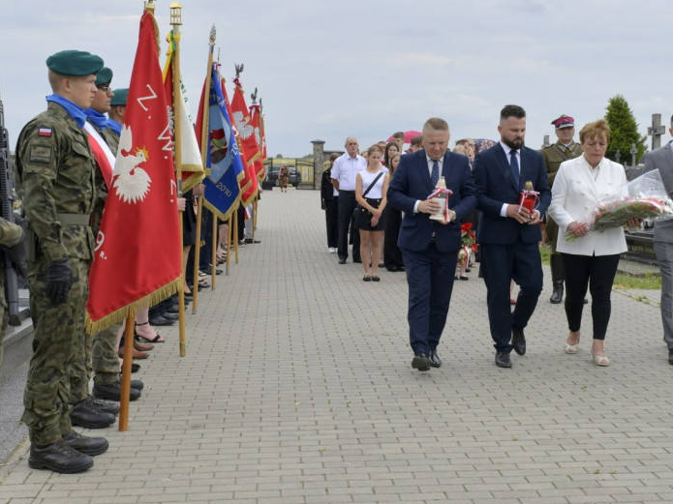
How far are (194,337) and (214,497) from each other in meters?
4.88

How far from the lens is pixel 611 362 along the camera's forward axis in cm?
840

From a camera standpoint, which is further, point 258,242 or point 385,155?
point 258,242

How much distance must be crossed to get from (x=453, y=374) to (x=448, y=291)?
2.36ft

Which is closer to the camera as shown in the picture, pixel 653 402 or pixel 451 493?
pixel 451 493

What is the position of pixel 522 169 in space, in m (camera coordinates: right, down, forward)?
(1.62, -0.72, 8.09)

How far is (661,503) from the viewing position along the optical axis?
4.73 metres

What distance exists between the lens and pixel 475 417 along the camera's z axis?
6.45 metres

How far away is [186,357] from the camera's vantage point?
28.1 ft

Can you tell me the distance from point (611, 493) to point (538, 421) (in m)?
1.49

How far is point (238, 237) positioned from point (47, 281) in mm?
13980

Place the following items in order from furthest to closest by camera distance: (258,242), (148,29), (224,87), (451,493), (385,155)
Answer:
(258,242) → (385,155) → (224,87) → (148,29) → (451,493)

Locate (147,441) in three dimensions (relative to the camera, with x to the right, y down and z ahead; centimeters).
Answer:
(-119, 119, 586)

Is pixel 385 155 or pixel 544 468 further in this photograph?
pixel 385 155

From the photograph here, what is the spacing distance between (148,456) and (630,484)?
2.77m

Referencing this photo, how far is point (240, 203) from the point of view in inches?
505

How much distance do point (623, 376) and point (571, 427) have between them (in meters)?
1.79

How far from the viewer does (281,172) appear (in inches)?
2101

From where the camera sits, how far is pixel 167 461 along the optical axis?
5438 mm

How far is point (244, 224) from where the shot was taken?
66.4 feet

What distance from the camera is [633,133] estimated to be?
59.4m

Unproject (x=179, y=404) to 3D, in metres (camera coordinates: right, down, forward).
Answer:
(-1.15, 1.12, 6.81)

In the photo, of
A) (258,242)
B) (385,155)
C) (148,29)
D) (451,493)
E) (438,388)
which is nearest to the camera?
(451,493)
